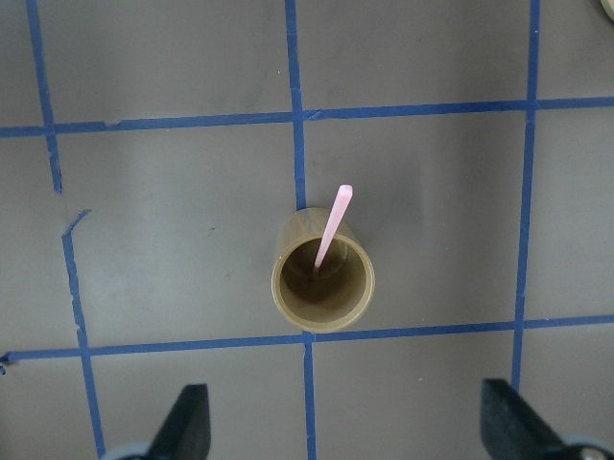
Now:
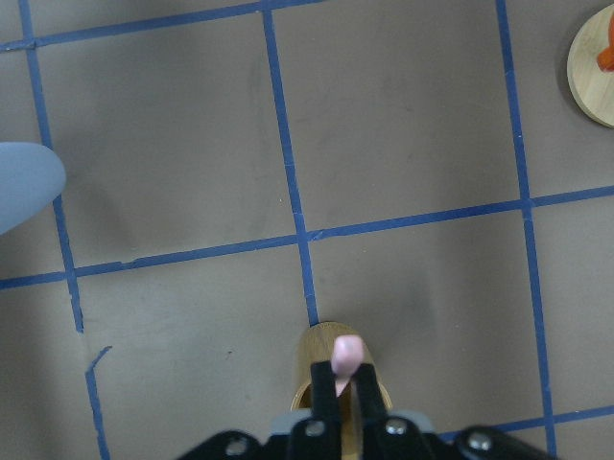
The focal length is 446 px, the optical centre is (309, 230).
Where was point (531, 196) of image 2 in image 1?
[538, 98]
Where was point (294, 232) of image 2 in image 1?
[289, 109]
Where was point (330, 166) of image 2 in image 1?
[335, 40]
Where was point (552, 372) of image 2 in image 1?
[529, 279]
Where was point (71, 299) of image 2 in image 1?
[50, 157]
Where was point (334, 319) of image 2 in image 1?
[322, 205]
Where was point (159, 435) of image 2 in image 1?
[136, 304]
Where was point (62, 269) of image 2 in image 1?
[41, 124]
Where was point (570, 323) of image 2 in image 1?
[554, 232]
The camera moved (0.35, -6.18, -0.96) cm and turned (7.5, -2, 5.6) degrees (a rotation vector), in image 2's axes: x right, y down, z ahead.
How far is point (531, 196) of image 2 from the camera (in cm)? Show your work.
In image 1: (538, 98)
Lens distortion: small
Corrected for the turn = (538, 98) rotated by (-7.5, 2, -5.6) degrees = (539, 136)
Shift in y = 136 - 196 = -60 px
Pixels from centre = 136 - 230 = -94 px
Depth = (focal length * move down - pixels from centre * move ahead) / shift = (446 * (-6.18) - (-94) * (-0.96)) / (-60) = (-2756.28 - 90.24) / (-60) = -2846.52 / (-60) = 47.4 cm
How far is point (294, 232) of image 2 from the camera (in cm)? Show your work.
In image 1: (289, 109)
Lens distortion: small
Corrected for the turn = (289, 109) rotated by (-7.5, 2, -5.6) degrees = (296, 172)
Shift in y = 172 - 232 = -60 px
Pixels from centre = 172 - 230 = -58 px
Depth = (focal length * move down - pixels from centre * move ahead) / shift = (446 * (-6.18) - (-58) * (-0.96)) / (-60) = (-2756.28 - 55.68) / (-60) = -2811.96 / (-60) = 46.9 cm
